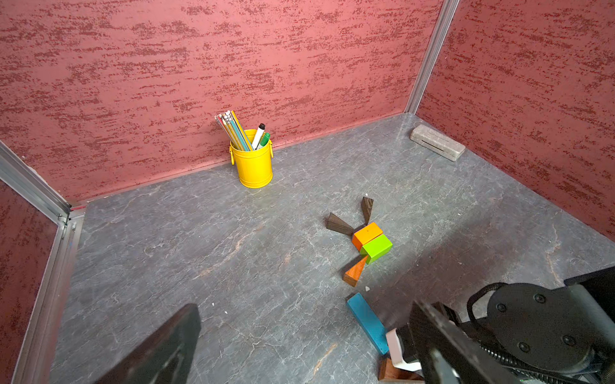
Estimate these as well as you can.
Q: gripper to the orange block at (370, 232): go left or go right? Answer in a sentence.
A: For the orange block at (370, 232), it's right.
Q: From the tips of the fingers, how far forward along the approach axis is the orange block at (370, 232), in meters? Tell me briefly.
A: Estimated 0.319 metres.
